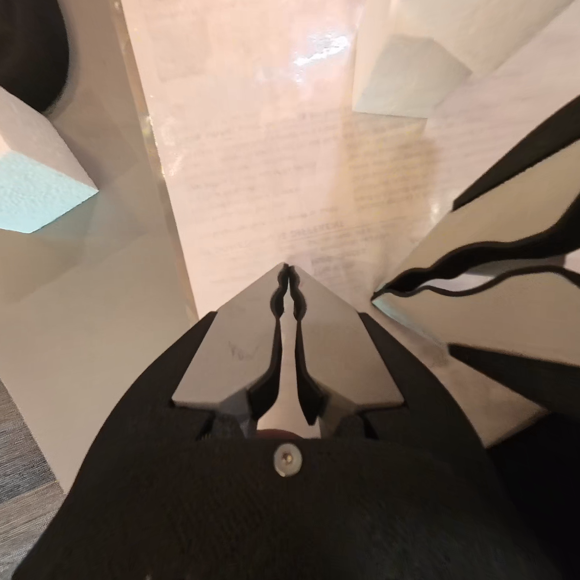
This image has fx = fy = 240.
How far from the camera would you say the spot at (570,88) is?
15.1 cm
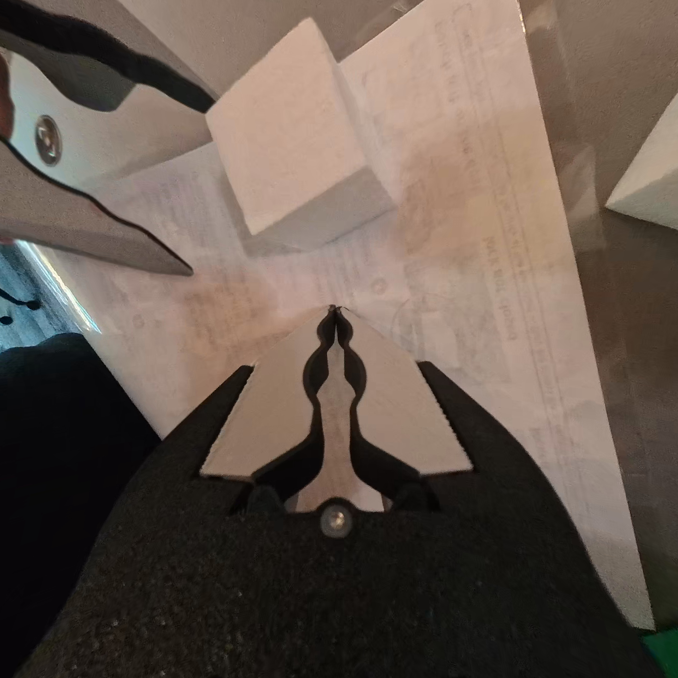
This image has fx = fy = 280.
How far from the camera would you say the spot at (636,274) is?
10.6 cm
